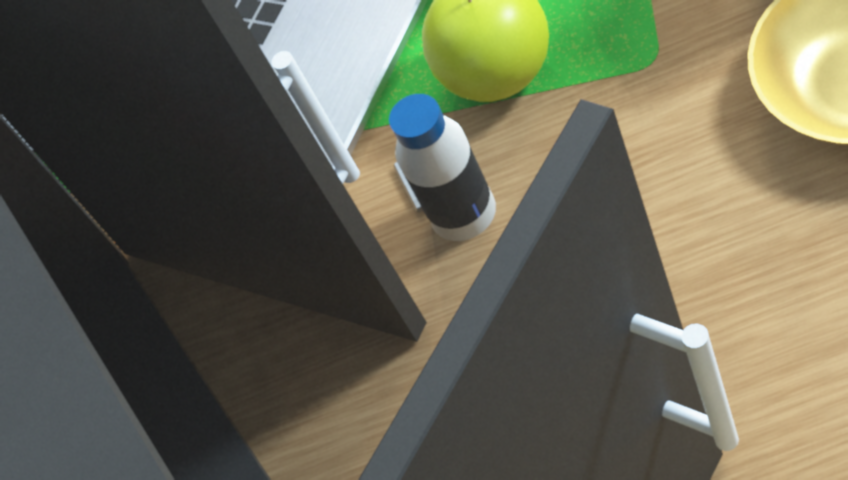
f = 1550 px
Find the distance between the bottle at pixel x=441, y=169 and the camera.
Depth: 0.903 meters.

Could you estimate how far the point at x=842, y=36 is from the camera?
0.957 meters from the camera.

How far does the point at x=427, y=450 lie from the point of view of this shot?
Depth: 0.533 meters.

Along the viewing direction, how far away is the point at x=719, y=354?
Maybe 0.876 meters.

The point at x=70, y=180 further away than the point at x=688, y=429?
yes

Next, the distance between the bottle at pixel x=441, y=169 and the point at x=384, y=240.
My estimate is 0.096 meters.

